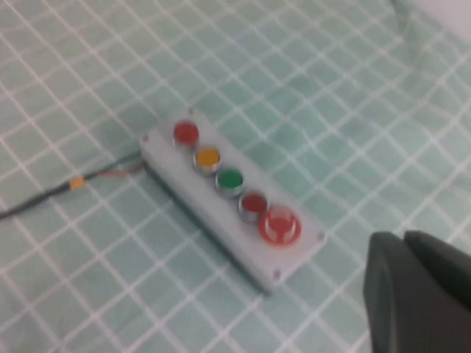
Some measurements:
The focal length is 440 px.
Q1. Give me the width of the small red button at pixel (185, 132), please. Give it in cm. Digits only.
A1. 2.6

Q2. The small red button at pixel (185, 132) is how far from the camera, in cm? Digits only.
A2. 47.7

